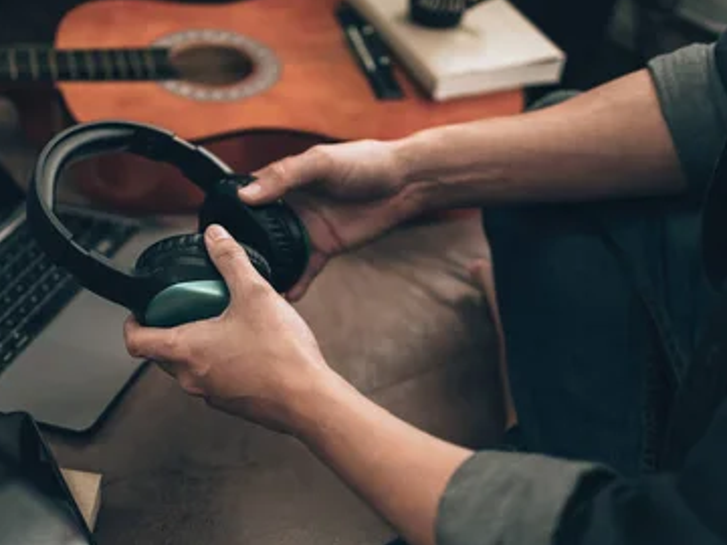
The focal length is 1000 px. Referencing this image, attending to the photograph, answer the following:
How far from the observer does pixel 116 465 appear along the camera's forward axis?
817 millimetres

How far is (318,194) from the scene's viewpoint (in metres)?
0.98

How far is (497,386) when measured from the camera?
992 millimetres

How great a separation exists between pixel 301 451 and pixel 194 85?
607 millimetres

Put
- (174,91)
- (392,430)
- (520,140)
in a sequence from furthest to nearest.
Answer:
1. (174,91)
2. (520,140)
3. (392,430)

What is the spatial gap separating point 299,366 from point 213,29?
84cm

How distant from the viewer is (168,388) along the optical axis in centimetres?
90

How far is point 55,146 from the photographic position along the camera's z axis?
0.74m

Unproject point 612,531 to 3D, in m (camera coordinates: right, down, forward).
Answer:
(0.14, 0.15, 0.58)

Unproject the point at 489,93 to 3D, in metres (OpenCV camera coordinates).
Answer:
(0.17, -0.24, 1.37)

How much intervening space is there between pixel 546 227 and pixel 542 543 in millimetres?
464

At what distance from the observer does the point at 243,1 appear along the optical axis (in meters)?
1.57

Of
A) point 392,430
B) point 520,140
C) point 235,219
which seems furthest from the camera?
point 520,140

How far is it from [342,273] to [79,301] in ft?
0.90

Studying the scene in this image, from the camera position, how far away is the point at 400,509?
65 cm

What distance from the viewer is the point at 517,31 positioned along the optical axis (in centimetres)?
141

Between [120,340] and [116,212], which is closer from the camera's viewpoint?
[120,340]

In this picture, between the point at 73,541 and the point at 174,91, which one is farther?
the point at 174,91

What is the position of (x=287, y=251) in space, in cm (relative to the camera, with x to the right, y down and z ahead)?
(-6, -2, 80)

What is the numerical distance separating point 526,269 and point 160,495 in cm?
41

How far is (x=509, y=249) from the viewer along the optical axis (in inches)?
39.7

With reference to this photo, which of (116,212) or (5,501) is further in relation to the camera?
(116,212)

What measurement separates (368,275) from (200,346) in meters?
0.36
